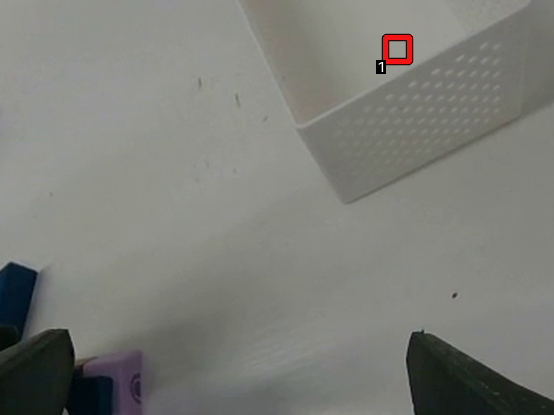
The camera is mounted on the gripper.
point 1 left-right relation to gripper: Right
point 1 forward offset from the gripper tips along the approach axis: 279 mm
